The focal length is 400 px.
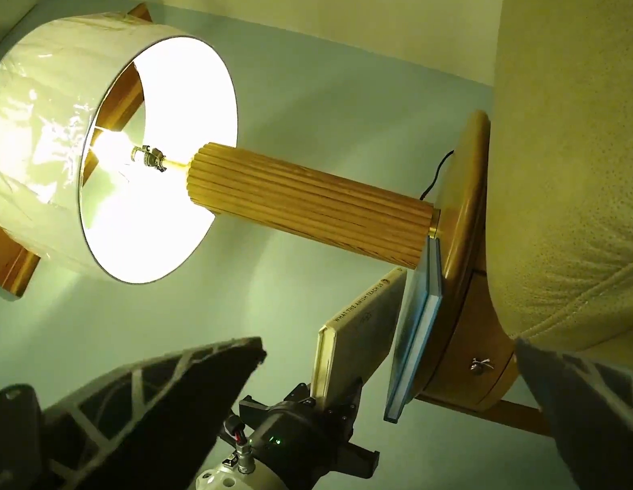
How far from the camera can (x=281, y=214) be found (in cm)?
66.2

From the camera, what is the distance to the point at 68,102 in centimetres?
52.6

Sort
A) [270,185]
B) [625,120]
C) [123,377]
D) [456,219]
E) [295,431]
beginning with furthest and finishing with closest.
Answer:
[270,185] > [456,219] > [295,431] > [625,120] > [123,377]

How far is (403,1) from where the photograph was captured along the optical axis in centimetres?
112.1

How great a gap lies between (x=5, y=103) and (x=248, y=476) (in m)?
0.612

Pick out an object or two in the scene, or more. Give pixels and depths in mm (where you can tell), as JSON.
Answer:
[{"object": "cream book", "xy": [360, 328]}, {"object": "turquoise book", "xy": [416, 332], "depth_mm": 379}]

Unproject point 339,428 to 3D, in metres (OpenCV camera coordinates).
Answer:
(0.018, 0.172, 0.360)

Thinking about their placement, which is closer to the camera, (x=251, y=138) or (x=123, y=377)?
(x=123, y=377)

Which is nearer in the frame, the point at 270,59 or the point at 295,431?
the point at 295,431

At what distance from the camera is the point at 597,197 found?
12.2 centimetres

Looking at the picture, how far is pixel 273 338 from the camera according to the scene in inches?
37.86

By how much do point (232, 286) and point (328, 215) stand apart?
1.535ft

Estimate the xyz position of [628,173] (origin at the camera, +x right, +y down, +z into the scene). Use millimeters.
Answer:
(101, -24, 109)

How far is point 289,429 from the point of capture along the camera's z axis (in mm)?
334

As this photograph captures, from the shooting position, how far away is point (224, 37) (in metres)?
1.409

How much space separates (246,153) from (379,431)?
66.4 centimetres

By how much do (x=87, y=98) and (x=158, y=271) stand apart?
14.92 inches

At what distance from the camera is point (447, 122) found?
120.6cm
